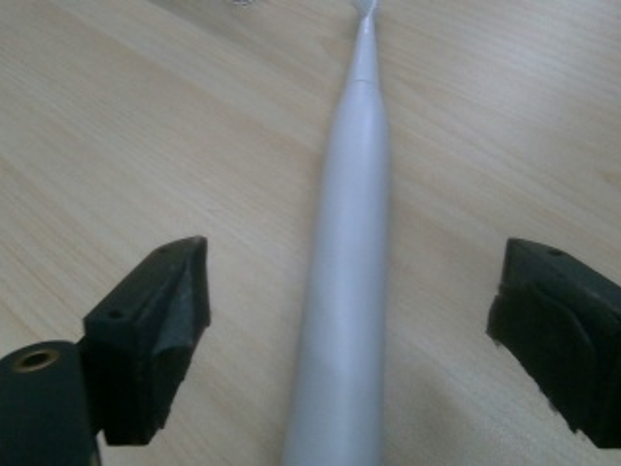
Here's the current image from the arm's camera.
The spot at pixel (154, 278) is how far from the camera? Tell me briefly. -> Approximately 7.5 cm.
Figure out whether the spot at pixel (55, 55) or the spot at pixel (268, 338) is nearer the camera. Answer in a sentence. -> That's the spot at pixel (268, 338).
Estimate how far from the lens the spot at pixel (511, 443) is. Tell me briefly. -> 12.3 cm from the camera.
